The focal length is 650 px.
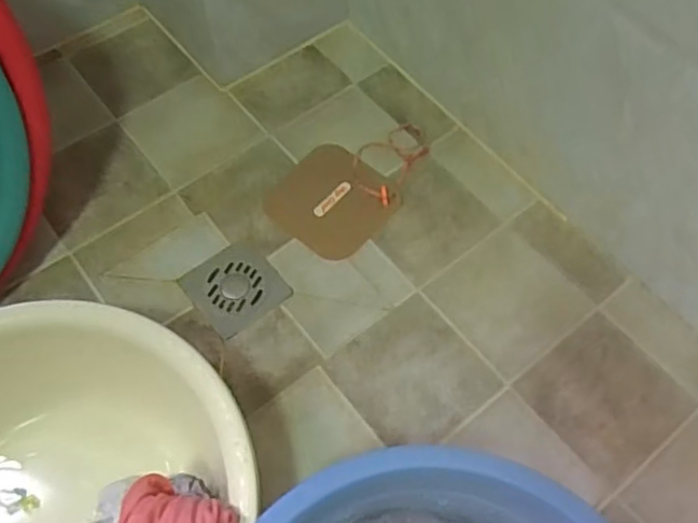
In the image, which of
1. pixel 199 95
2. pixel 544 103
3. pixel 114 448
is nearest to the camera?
pixel 114 448

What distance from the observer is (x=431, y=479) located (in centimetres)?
55.7

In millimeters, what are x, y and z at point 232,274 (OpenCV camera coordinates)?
(-142, 16, 794)

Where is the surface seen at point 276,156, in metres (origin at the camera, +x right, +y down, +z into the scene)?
(-0.097, -0.140, 0.873)

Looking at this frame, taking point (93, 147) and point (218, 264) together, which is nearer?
point (218, 264)

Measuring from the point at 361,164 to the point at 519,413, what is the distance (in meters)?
0.374

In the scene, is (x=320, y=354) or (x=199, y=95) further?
(x=199, y=95)

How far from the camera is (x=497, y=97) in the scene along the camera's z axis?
0.809 m

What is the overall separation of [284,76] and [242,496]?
0.600 m

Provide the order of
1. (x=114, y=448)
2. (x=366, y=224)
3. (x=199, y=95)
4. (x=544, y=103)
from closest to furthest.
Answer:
(x=114, y=448), (x=544, y=103), (x=366, y=224), (x=199, y=95)

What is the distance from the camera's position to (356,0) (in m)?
0.950

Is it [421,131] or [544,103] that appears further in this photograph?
[421,131]

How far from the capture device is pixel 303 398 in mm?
716

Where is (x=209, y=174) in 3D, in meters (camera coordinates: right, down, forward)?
(-0.183, -0.114, 0.861)

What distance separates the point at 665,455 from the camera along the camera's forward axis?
0.679 meters

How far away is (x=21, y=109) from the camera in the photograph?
26.87 inches

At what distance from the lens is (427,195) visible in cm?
84.2

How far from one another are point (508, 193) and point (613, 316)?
0.208m

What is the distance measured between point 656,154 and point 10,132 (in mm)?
667

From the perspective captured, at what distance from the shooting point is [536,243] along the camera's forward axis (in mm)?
814

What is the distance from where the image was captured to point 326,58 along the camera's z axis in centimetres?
94.9

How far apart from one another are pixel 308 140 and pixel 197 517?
52.6 cm

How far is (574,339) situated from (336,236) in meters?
0.307
